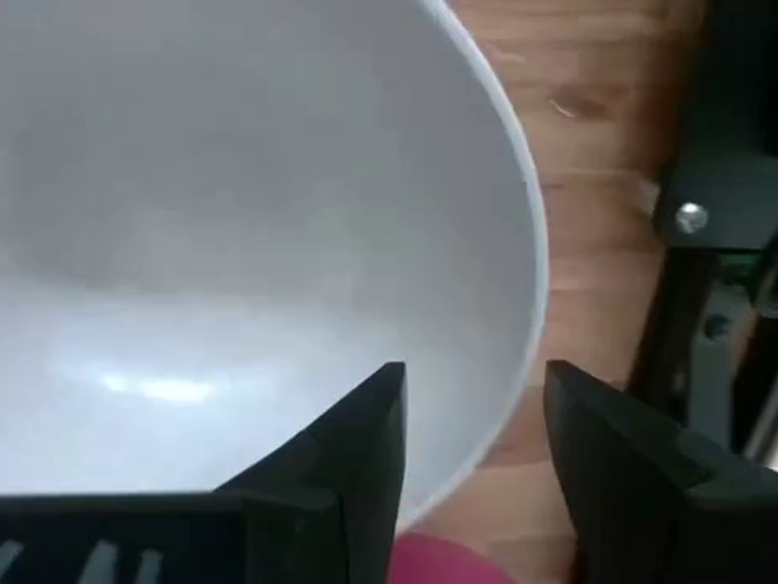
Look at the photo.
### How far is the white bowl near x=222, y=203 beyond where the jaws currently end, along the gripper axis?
about 62 mm

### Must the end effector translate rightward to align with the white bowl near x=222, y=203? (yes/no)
no

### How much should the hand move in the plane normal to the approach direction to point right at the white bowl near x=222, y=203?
74 mm to the left and 25 mm up

